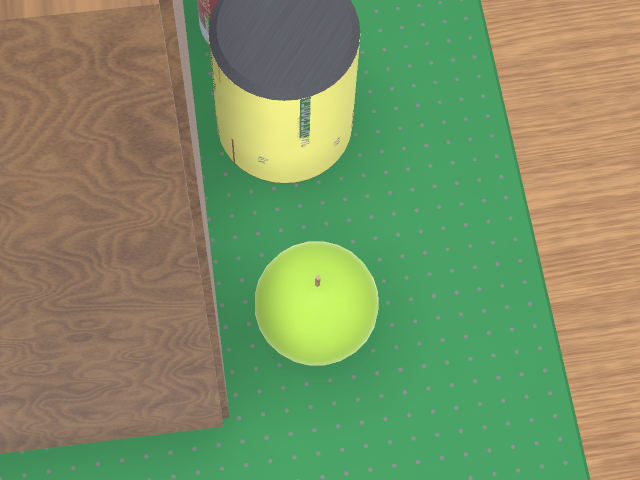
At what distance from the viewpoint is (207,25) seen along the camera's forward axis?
0.863 meters

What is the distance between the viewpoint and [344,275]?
777 mm

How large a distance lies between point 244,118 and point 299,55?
4.9cm

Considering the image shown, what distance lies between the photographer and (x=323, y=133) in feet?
2.638

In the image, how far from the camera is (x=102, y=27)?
409 mm

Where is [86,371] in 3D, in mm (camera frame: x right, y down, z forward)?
(-102, 57, 687)

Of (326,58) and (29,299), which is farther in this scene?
(326,58)

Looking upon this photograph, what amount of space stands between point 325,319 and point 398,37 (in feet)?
0.648

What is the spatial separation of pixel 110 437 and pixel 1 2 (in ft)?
1.401

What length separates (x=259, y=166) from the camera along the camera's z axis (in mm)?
834

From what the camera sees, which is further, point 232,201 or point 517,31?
point 517,31

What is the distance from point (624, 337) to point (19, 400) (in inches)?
47.01

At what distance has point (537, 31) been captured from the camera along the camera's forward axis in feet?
6.384

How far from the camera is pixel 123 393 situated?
726mm

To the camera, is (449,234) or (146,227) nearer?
(146,227)

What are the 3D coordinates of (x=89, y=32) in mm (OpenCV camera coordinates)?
(-60, -54, 411)

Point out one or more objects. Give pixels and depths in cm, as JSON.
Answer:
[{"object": "can", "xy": [284, 84], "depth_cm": 75.3}]

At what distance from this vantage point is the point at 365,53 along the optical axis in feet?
2.899
